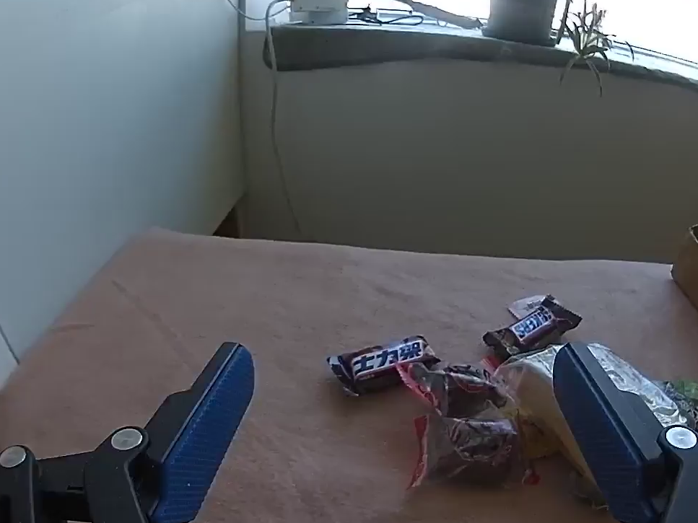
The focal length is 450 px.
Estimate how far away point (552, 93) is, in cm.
74.5
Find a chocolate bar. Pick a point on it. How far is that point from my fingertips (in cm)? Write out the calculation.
Where the fingertips would meet: at (402, 343), depth ~ 13.1 cm
Chocolate bar: at (361, 371), depth ~ 28.4 cm
Ahead = object depth - fingertip depth = 28.4 - 13.1 = 15.3 cm
Right of the fingertips ~ -2.7 cm
Down from the fingertips ~ 6.1 cm
Straight-line distance = sqrt(ahead**2 + right**2 + down**2) = sqrt(15.3**2 + (-2.7)**2 + 6.1**2) = 16.7 cm
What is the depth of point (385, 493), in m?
0.219
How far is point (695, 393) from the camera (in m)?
0.276
